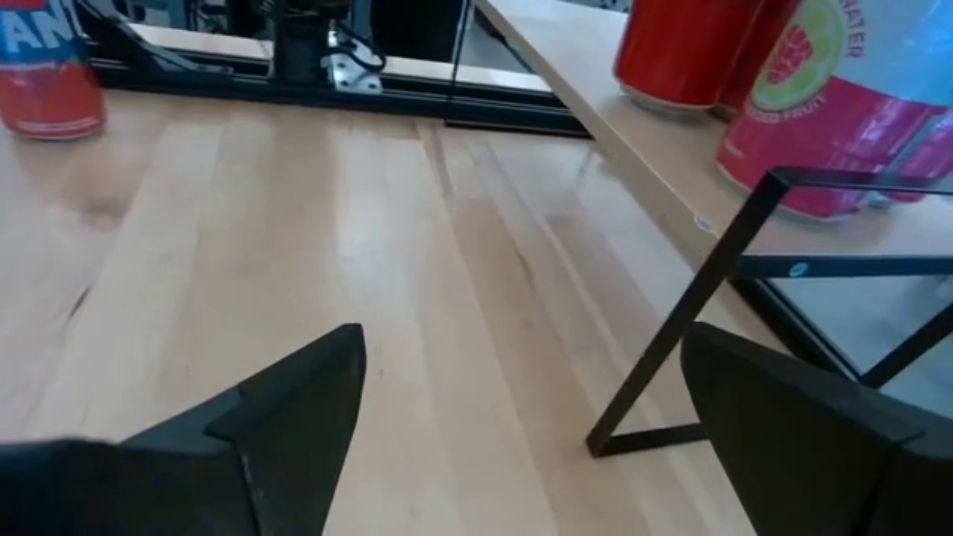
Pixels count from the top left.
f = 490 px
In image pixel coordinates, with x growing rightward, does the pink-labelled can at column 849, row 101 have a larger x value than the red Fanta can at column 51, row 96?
yes
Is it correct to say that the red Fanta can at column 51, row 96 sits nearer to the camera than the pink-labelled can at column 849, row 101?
no
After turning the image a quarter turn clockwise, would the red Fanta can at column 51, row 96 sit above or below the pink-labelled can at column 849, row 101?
above
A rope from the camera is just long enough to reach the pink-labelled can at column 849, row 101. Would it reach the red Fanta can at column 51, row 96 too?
no
